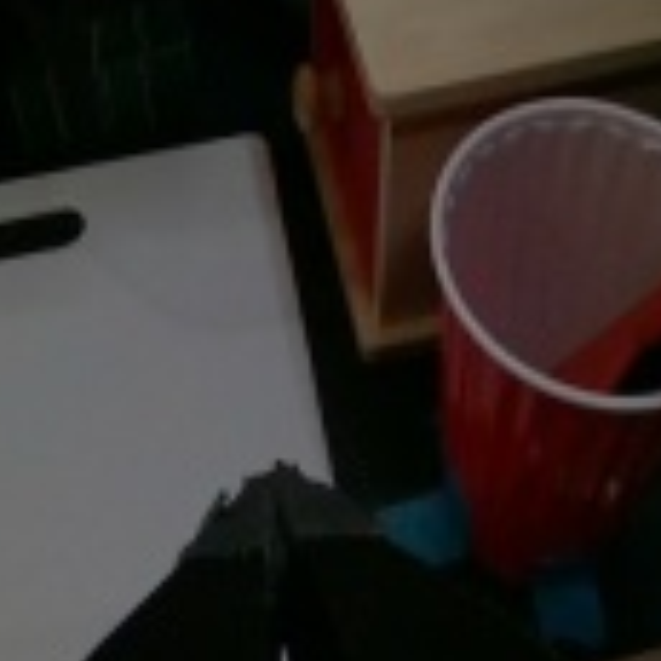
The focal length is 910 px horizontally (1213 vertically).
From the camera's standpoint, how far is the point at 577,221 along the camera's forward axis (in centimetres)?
34.5

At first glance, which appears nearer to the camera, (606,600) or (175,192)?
(606,600)

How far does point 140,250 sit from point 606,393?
0.801ft

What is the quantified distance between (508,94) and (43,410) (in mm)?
218

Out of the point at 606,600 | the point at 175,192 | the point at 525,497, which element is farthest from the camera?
the point at 175,192

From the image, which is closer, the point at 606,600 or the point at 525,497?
the point at 525,497

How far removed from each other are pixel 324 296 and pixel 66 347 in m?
0.124

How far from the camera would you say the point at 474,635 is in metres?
0.093

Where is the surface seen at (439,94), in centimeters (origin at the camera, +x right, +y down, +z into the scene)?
(3.9, -6.3, 33.7)

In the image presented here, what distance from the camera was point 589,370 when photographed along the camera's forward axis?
0.294 metres

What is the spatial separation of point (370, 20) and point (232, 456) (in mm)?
143

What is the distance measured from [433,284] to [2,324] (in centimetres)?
20.1

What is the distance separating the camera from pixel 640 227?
0.335 metres

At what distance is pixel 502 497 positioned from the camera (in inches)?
12.51

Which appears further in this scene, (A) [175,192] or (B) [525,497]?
(A) [175,192]

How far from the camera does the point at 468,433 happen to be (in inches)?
12.36

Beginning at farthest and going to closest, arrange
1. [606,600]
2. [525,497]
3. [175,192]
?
1. [175,192]
2. [606,600]
3. [525,497]

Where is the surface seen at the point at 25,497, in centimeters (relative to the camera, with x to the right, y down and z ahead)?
(-12.8, 5.3, 36.8)

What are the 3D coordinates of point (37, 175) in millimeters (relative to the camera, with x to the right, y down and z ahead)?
(-157, -62, 474)

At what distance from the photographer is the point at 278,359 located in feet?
1.346

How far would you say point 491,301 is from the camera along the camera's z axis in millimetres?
356

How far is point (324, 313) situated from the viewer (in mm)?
431

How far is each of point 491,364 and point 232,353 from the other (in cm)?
16.3
